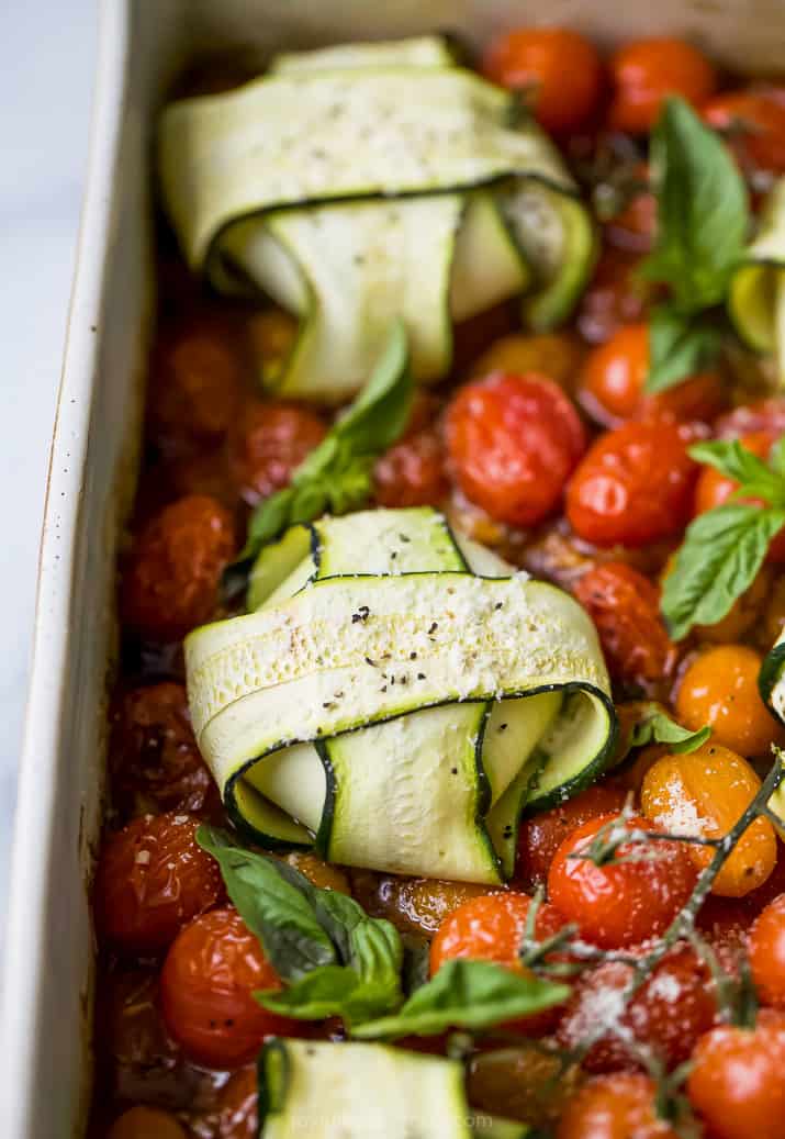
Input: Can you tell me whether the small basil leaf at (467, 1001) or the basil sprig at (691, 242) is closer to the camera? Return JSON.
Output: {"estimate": "small basil leaf"}
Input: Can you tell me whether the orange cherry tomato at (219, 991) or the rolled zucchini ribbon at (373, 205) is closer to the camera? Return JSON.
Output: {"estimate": "orange cherry tomato"}
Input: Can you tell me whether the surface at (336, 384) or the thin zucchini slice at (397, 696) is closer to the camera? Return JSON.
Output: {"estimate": "thin zucchini slice at (397, 696)"}
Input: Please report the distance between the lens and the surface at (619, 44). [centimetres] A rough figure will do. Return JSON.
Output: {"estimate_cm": 41}
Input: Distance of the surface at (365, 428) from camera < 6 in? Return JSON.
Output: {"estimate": false}
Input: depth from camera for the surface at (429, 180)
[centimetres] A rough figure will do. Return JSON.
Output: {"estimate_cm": 37}
